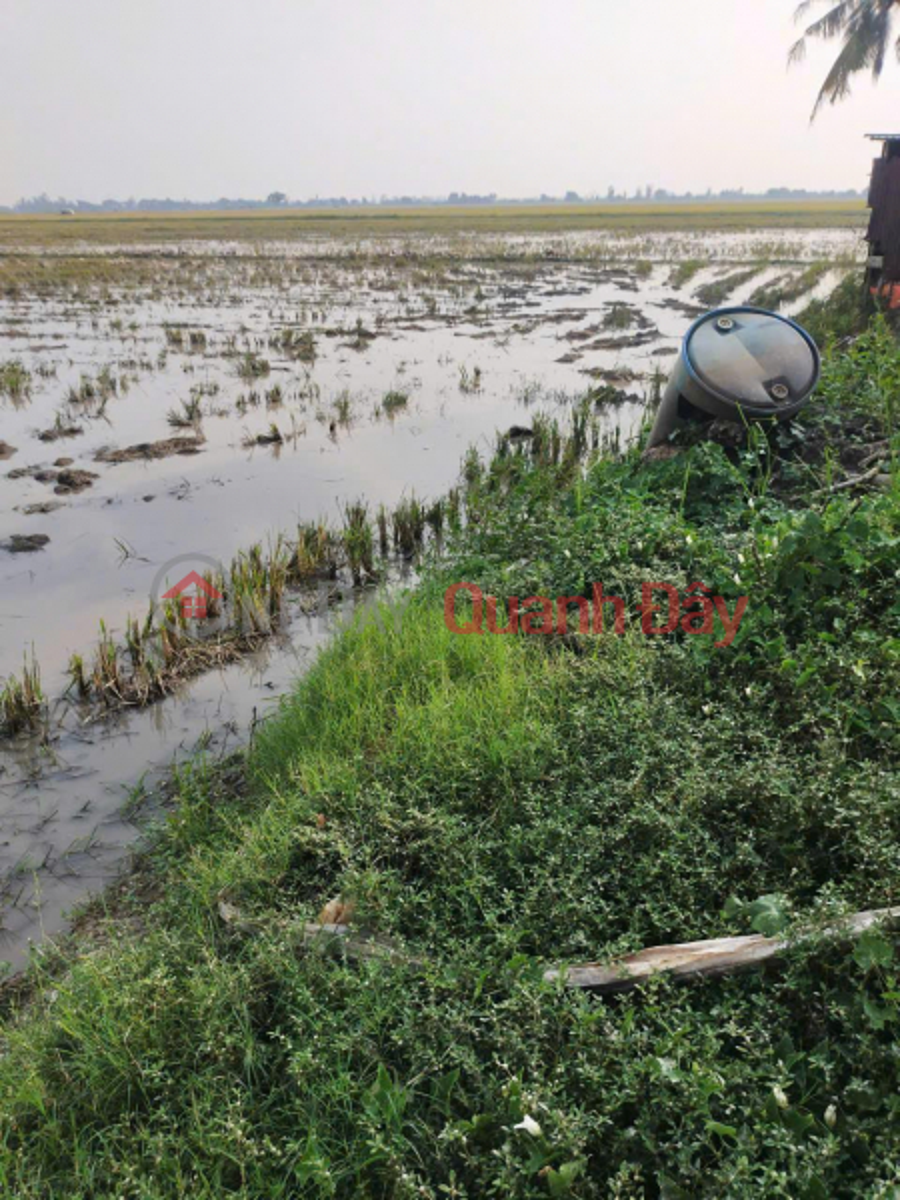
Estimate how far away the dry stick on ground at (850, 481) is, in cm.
483.2
